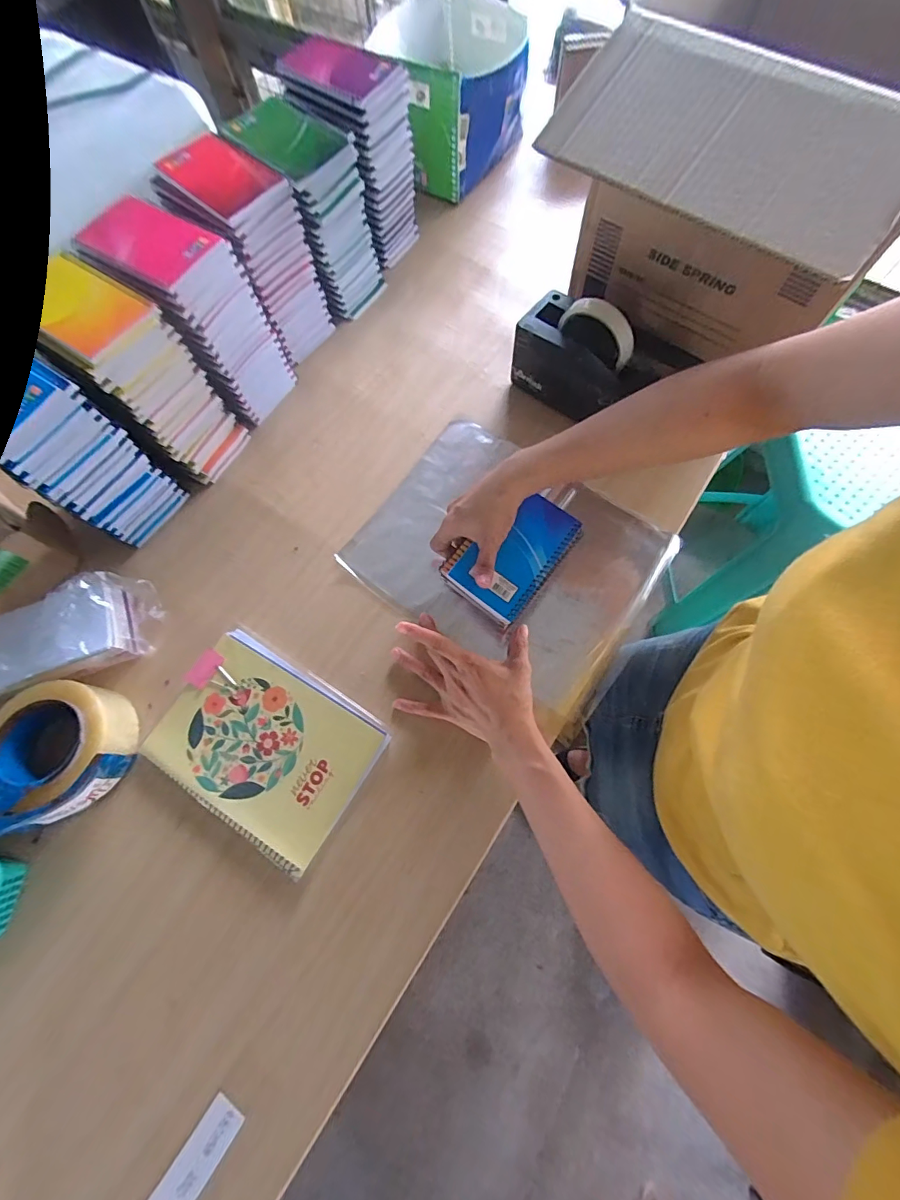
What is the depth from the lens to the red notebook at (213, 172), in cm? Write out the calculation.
Edges: (155, 166), (287, 188)
Real span parallel to the image plane ≈ 14.9 cm
Span in pixels = √((287 - 155)² + (188 - 166)²) = 134 px
Focal length ≈ 450 px
Depth = focal length × real span / span in pixels = 450 × 14.9 / 134 = 50.0 cm
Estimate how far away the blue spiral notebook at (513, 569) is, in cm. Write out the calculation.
Edges: (548, 499), (471, 603)
Real span parallel to the image plane ≈ 14.0 cm
Span in pixels = √((548 - 471)² + (603 - 499)²) = 129 px
Depth = focal length × real span / span in pixels = 450 × 14.0 / 129 = 48.8 cm
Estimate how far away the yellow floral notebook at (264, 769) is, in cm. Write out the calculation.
Edges: (179, 694), (349, 806)
Real span parallel to the image plane ≈ 21.7 cm
Span in pixels = √((349 - 179)² + (806 - 694)²) = 204 px
Depth = focal length × real span / span in pixels = 450 × 21.7 / 204 = 47.9 cm
